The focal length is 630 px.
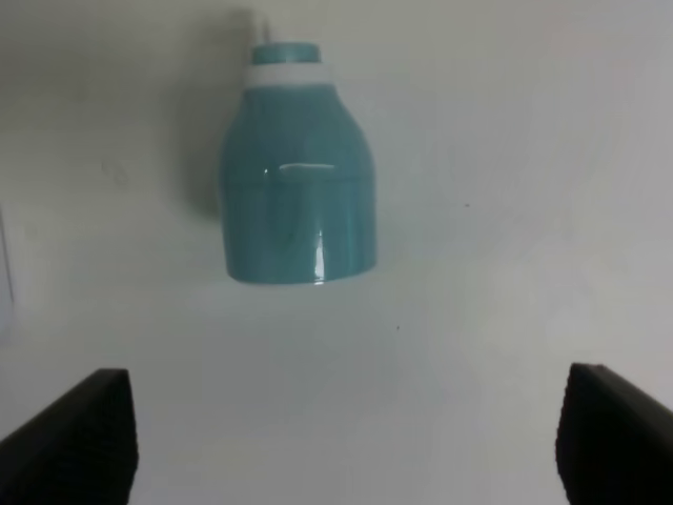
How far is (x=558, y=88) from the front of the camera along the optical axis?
0.305m

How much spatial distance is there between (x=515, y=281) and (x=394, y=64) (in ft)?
0.402

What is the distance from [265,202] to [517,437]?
20.0 centimetres

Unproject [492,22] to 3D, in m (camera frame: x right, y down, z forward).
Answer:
(0.074, -0.109, 0.300)

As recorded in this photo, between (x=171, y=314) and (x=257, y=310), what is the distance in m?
0.043

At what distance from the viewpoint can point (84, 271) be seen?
0.316 meters

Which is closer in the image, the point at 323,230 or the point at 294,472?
the point at 323,230

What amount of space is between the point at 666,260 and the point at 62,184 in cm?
30.0

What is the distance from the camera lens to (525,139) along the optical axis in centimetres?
30.9

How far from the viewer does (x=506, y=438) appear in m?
0.336

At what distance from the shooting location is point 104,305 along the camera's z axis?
31.9cm

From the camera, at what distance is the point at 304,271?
23.0cm

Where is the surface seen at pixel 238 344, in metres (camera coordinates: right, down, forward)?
(-0.049, 0.045, 0.324)

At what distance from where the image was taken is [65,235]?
313 millimetres

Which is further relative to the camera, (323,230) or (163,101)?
(163,101)

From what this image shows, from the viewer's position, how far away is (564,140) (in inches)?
12.16

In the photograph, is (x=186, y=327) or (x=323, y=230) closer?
(x=323, y=230)

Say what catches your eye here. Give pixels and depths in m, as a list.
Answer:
- sharpener (297,169): 0.224 m
